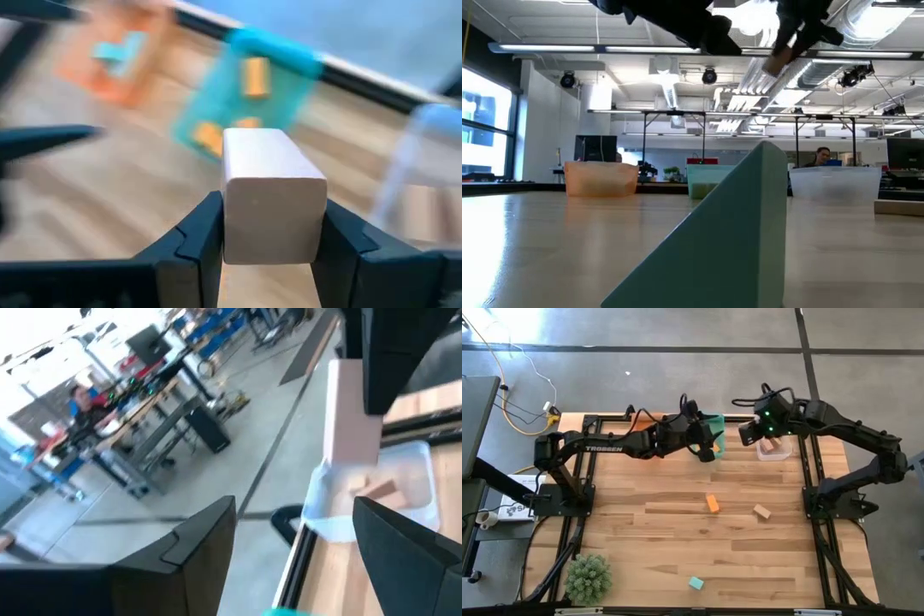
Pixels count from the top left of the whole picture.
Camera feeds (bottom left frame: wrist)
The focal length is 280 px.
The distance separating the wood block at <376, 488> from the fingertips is fifteen inches.
